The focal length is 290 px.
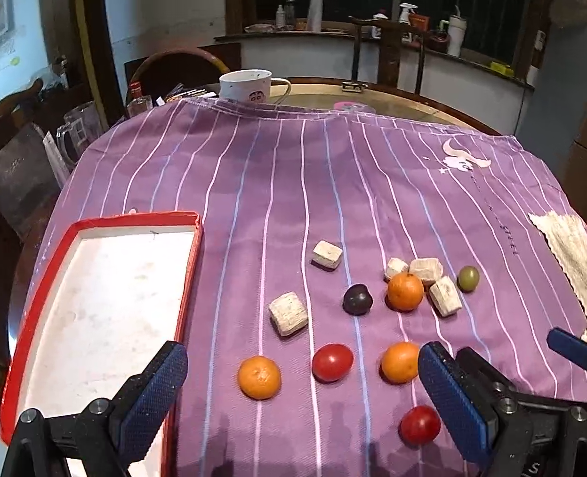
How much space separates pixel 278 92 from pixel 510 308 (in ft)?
2.478

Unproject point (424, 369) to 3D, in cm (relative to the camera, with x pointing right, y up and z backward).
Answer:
(5.3, -5.3, -10.0)

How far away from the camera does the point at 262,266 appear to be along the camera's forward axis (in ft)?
0.974

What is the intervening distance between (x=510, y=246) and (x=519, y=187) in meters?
0.223

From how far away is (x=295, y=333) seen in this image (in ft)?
0.813

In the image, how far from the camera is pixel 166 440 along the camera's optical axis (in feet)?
0.514

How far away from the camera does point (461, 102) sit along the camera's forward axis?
1.383 meters

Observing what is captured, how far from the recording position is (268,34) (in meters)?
1.300

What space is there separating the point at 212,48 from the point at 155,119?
132.0 centimetres

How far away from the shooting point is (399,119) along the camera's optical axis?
584mm

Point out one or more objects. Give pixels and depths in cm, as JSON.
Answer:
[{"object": "green grape", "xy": [468, 278], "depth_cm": 26.9}, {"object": "white mug", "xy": [246, 84], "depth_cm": 47.5}, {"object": "purple striped cloth", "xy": [286, 169], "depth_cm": 42.7}, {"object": "dark plum", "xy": [357, 298], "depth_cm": 25.2}, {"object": "empty red-rimmed white tray", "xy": [102, 303], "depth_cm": 26.2}]

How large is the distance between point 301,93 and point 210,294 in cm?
63.6

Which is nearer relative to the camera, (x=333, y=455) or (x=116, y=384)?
(x=333, y=455)

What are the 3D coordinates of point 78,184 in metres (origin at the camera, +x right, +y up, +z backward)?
(-0.347, 0.095, -0.367)

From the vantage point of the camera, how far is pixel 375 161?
0.449 m

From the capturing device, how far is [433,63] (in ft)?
4.160

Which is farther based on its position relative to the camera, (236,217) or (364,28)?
(364,28)

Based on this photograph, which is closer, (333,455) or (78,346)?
(333,455)
